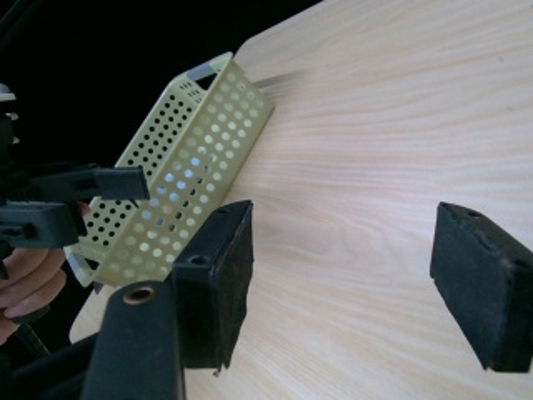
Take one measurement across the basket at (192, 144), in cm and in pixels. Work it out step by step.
Physical span ≈ 27.3 cm
Edges: (104, 282), (242, 70)
Span in pixels = √((242 − 104)² + (282 − 70)²) = 253 px
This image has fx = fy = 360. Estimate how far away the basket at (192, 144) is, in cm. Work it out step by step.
Depth = focal length × physical span ÷ span in pixels = 360 × 27.3 ÷ 253 = 38.8 cm
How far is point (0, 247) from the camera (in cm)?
20.3
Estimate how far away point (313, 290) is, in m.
0.263
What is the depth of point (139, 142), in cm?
54.3
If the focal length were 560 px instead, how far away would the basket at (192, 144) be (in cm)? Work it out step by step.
Depth = focal length × physical span ÷ span in pixels = 560 × 27.3 ÷ 253 = 60.4 cm
